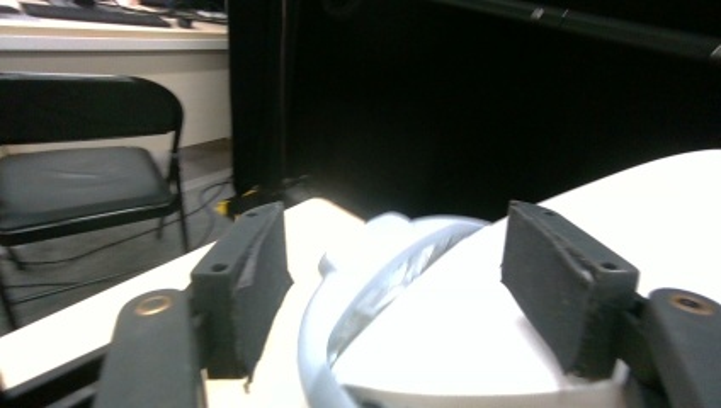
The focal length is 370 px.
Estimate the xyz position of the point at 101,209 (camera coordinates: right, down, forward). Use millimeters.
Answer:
(-665, 14, 938)

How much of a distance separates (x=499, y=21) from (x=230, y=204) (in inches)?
50.91

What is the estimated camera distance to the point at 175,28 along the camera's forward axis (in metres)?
1.456

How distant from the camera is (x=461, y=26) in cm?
113.8

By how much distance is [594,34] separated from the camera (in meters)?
0.944

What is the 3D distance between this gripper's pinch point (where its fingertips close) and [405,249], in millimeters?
93

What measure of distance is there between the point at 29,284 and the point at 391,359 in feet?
4.977

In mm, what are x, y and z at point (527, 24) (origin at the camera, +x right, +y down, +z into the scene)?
(468, -504, 1027)

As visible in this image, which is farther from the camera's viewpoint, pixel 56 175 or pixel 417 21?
pixel 417 21

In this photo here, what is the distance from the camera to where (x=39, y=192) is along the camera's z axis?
0.927 meters

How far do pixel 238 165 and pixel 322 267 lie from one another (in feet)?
4.864

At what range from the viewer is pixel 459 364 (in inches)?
3.97

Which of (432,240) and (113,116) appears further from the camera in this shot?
(113,116)

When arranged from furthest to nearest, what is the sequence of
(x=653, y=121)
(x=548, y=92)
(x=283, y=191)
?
(x=283, y=191) > (x=548, y=92) > (x=653, y=121)

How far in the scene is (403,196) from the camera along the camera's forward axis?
57.55 inches

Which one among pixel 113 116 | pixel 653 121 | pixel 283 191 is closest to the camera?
pixel 113 116

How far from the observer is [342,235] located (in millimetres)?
640

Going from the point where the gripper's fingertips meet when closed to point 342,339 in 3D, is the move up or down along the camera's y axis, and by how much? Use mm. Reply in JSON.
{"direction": "down", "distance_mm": 48}

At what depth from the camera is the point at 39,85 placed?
704mm

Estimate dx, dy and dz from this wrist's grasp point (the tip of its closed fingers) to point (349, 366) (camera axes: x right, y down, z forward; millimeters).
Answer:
(-14, 51, 20)

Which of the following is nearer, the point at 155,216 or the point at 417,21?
the point at 155,216

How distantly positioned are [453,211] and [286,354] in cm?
103.3

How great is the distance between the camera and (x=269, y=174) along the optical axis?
5.427 feet

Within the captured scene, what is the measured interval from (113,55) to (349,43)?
2.771 ft

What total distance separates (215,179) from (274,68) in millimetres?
782

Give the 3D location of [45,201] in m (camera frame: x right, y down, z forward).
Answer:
(-0.783, -0.007, 0.907)

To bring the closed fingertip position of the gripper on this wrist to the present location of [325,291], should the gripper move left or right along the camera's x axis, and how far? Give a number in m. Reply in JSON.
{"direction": "left", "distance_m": 0.026}
